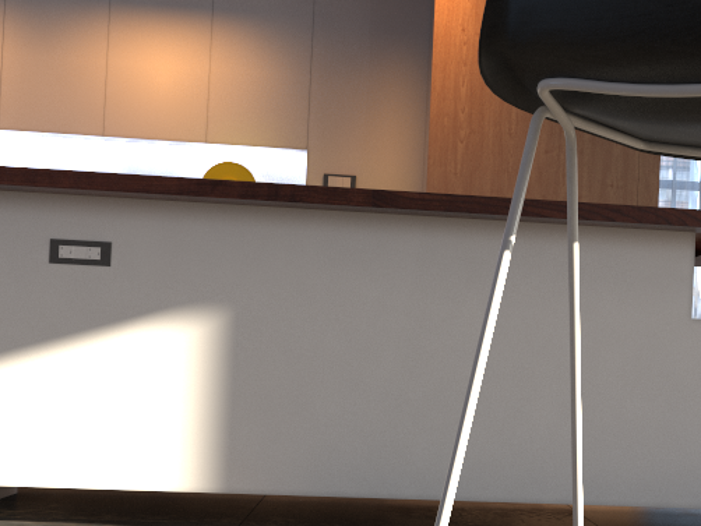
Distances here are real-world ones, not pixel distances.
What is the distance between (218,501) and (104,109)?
2657mm

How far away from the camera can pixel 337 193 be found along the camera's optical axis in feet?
11.2

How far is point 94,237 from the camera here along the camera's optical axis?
11.6 ft

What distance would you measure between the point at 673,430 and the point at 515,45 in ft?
8.76

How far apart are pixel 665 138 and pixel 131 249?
2.53 m

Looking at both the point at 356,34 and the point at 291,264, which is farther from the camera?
the point at 356,34

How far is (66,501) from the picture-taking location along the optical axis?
4104 mm

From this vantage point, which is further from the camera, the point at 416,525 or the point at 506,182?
the point at 506,182

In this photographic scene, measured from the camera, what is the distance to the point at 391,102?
626 cm

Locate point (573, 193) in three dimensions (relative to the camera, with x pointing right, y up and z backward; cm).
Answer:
(20, 6, -112)

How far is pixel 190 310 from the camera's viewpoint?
11.5ft

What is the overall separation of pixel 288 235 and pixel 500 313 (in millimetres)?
634

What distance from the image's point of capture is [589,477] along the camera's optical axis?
346 cm

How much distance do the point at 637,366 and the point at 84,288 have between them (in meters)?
1.56

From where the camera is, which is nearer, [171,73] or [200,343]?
[200,343]

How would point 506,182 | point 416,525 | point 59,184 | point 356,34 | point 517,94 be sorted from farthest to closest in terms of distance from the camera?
point 356,34
point 506,182
point 416,525
point 59,184
point 517,94

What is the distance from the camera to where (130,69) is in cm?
629

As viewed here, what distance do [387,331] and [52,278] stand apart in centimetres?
92

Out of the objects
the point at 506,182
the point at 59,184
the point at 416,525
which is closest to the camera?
the point at 59,184

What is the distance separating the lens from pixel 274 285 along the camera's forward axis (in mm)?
3520

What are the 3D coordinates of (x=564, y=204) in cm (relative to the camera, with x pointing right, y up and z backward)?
(59, 16, -340)

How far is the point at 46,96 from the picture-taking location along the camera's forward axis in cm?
629

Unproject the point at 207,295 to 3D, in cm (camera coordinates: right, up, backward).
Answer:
(-39, -9, -352)
